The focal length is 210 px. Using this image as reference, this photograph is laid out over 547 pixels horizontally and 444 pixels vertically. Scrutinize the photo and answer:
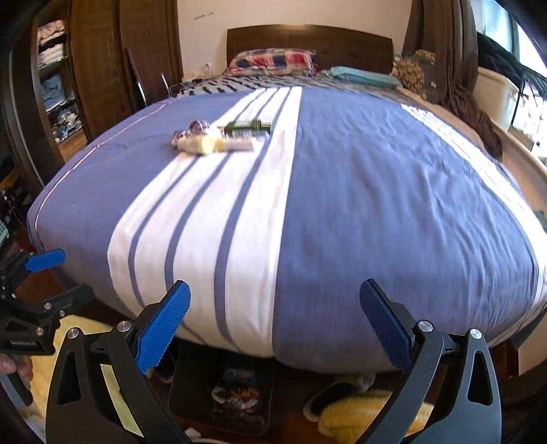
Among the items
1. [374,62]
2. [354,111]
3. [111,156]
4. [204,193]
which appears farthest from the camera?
[374,62]

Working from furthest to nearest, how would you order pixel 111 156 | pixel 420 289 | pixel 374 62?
pixel 374 62 > pixel 111 156 > pixel 420 289

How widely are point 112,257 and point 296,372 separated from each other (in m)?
0.526

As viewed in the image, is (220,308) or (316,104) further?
(316,104)

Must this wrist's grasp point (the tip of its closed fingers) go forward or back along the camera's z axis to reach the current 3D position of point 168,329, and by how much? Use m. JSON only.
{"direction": "back", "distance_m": 0.052}

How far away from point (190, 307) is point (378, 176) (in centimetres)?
26.0

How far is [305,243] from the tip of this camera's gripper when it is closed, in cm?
5.8

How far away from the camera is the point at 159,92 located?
134.7 cm

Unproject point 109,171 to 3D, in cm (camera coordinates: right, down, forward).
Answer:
(-32.8, -10.7, 31.8)

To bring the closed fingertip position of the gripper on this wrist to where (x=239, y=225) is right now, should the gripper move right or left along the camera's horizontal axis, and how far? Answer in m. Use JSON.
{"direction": "left", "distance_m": 0.032}

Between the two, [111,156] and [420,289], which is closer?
[420,289]

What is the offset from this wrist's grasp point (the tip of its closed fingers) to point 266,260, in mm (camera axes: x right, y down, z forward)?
(-7, -8, 41)

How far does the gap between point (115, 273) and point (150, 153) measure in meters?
0.260

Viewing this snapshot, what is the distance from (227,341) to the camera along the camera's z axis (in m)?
0.189

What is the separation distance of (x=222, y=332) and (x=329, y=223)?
145mm

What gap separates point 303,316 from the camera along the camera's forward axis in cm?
15.7

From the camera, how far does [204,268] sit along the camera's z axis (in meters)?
0.171

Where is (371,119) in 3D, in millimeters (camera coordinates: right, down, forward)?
(252, -271, 451)

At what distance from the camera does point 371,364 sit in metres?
0.160

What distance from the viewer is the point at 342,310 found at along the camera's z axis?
6.03 inches

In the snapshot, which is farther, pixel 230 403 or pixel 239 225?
pixel 230 403

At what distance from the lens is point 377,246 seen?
16.9cm

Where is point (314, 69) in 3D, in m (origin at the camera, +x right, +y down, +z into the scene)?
(0.298, -1.122, 1.198)

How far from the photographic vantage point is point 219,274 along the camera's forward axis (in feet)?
0.554

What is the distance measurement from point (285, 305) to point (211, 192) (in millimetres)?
149

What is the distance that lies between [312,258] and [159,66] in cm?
209.4

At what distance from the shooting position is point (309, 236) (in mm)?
180
